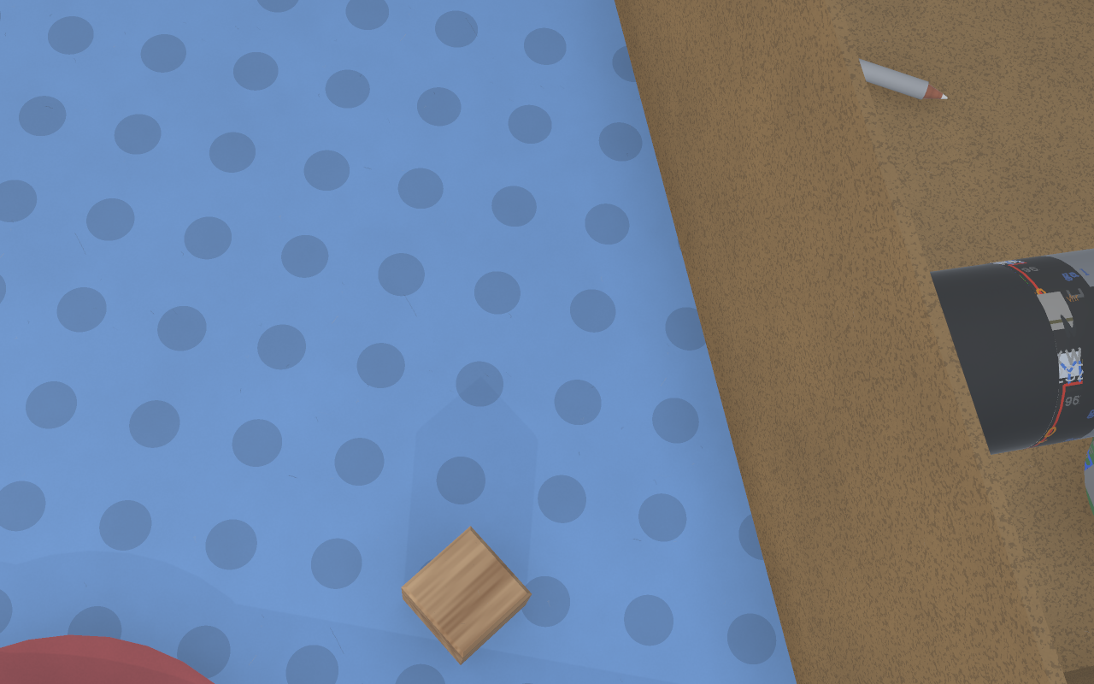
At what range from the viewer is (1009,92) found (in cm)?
64.3

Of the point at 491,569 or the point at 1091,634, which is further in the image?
the point at 1091,634

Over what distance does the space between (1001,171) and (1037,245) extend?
4.3 cm

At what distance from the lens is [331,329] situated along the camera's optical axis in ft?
1.87

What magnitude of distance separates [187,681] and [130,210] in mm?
221

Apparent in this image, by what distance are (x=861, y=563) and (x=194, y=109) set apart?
37.8 cm

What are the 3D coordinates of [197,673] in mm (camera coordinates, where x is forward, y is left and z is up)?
(496, 140, -133)

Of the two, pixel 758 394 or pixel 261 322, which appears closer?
pixel 758 394

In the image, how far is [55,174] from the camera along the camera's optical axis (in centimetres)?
58.1

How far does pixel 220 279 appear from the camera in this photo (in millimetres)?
572

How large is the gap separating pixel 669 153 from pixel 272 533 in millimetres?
254

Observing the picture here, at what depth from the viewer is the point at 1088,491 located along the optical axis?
1.850 ft

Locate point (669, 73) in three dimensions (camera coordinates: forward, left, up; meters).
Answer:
(0.567, -0.056, 0.123)

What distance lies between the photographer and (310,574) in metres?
0.53

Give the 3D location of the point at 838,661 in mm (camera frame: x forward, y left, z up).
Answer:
(478, -113, -124)

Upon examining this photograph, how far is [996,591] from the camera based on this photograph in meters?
0.34

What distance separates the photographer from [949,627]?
0.38 metres

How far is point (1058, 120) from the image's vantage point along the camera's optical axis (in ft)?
2.10

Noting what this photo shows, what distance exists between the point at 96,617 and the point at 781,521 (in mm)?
290

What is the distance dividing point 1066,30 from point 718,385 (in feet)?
0.93

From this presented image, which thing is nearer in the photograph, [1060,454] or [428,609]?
[428,609]
